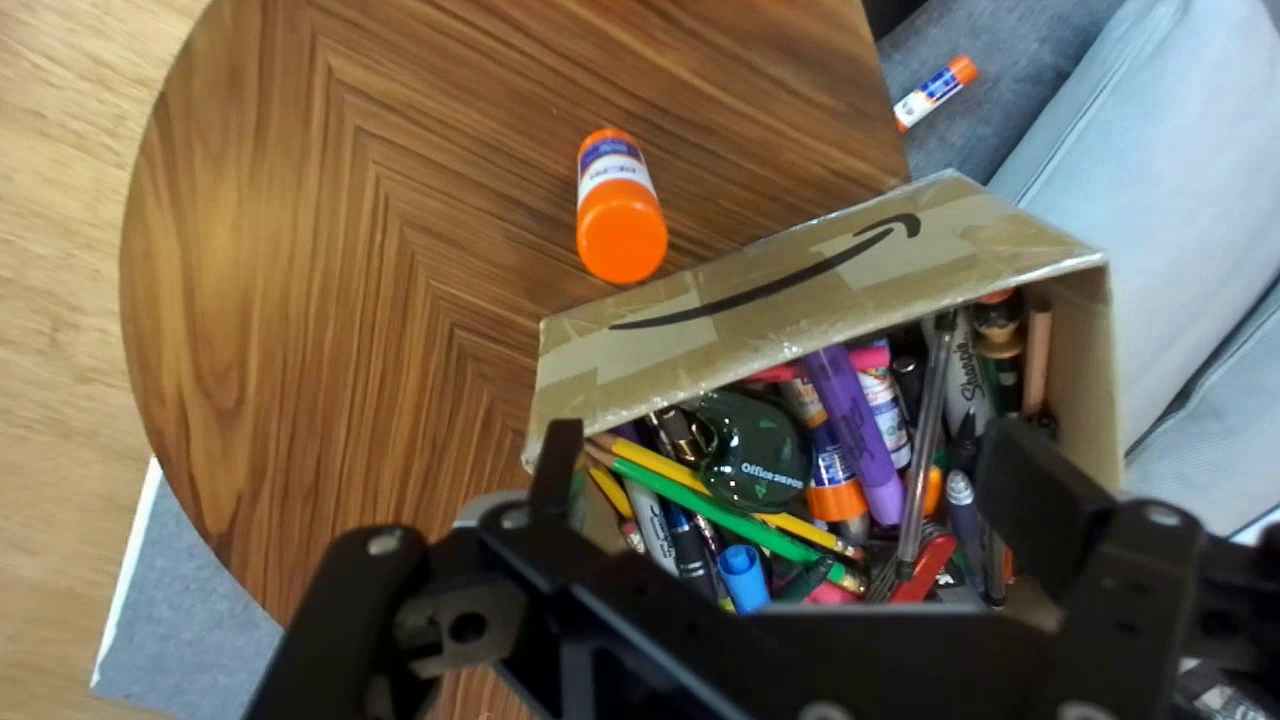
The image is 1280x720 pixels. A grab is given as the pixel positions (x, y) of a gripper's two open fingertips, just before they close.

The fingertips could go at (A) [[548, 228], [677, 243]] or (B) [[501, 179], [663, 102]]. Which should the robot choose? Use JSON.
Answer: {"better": "A", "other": "slips"}

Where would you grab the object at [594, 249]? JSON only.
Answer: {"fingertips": [[546, 221], [687, 198]]}

